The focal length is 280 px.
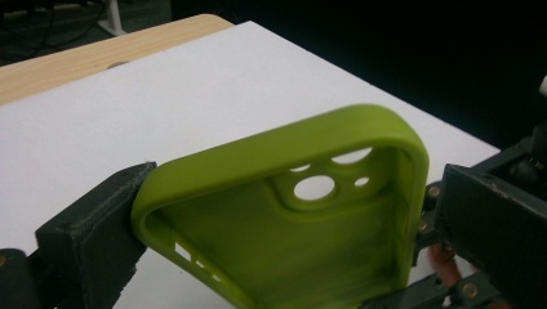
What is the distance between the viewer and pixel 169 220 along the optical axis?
0.274 ft

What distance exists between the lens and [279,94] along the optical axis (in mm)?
377

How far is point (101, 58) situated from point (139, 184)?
0.389 metres

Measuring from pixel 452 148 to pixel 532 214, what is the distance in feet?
1.229

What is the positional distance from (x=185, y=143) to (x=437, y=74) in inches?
26.22

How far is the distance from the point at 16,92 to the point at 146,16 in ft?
5.896

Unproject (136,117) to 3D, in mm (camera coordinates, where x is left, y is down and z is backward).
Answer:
(144, -39, -292)

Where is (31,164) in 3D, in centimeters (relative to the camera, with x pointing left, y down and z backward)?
(20.2, 0.8, -23.2)

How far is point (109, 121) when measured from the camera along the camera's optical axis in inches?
11.08

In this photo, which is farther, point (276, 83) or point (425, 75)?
point (425, 75)

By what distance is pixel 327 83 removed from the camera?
0.424 metres

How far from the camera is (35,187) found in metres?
0.220

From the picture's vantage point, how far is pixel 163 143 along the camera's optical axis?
27.8 cm

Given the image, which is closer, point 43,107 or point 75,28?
point 43,107

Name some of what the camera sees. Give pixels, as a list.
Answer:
- case (258,256)

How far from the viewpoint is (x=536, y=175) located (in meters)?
0.139

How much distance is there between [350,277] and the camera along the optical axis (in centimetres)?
12.1

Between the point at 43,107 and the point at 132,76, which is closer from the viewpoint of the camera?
the point at 43,107
